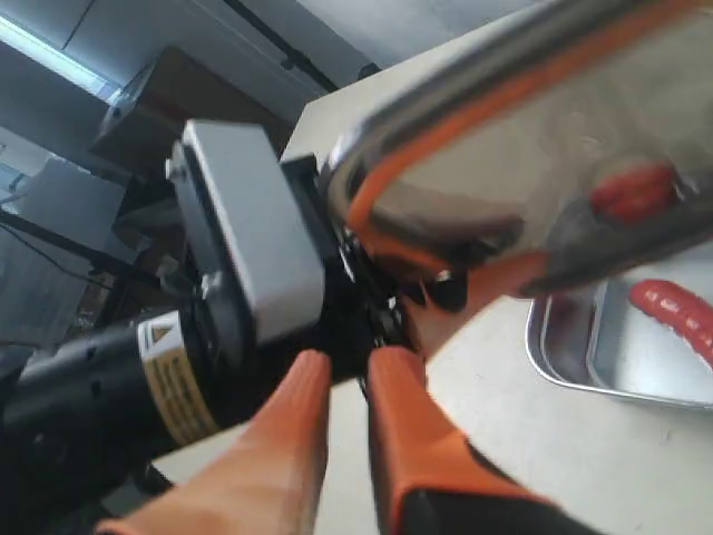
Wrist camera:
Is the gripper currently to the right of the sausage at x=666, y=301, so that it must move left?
no
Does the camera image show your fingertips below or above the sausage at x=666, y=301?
below
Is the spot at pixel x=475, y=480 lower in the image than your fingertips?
yes
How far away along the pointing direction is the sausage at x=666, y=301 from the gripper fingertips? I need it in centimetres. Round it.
22
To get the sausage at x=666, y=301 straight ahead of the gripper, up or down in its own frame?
down
